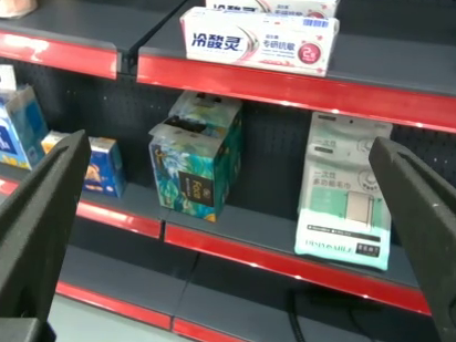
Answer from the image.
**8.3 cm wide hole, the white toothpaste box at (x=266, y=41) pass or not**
Yes

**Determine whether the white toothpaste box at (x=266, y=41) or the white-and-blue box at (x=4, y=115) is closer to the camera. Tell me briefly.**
The white toothpaste box is closer.

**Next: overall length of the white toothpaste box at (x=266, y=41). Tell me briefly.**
It comes to about 19.0 cm.

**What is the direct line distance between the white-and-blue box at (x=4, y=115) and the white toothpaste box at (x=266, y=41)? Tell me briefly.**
Around 61.5 cm, point to point.

